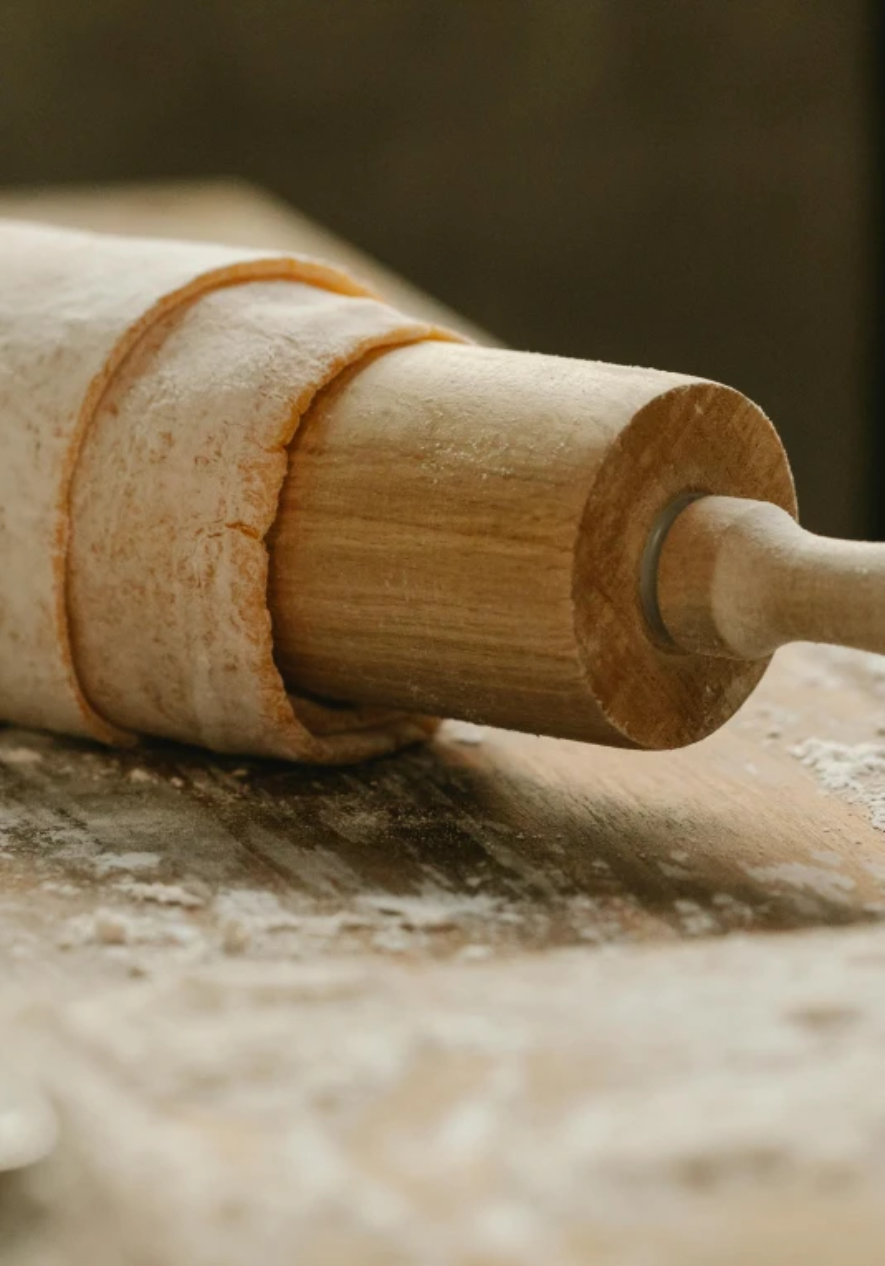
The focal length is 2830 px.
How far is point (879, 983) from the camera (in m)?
0.429
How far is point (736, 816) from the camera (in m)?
0.558
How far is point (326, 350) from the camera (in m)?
0.560
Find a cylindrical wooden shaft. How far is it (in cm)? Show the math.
Location: (508, 541)
Opposite edges: (275, 546), (791, 507)
Apparent span = sqrt((791 - 275)**2 + (546 - 507)**2) = 517 px
Physical span ~ 9.7 cm
Distance = focal length * physical span / apparent span = 2830 * 9.7 / 517 = 53.1 cm
